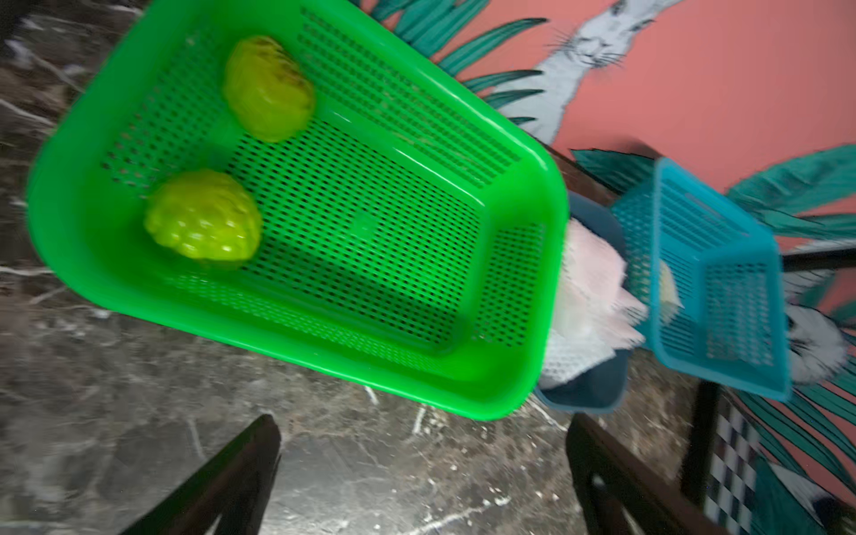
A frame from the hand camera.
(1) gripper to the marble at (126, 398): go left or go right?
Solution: left
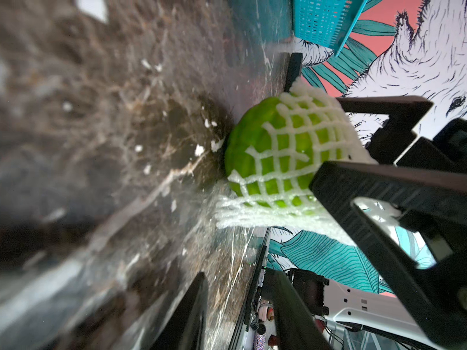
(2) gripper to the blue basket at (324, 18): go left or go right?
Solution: right
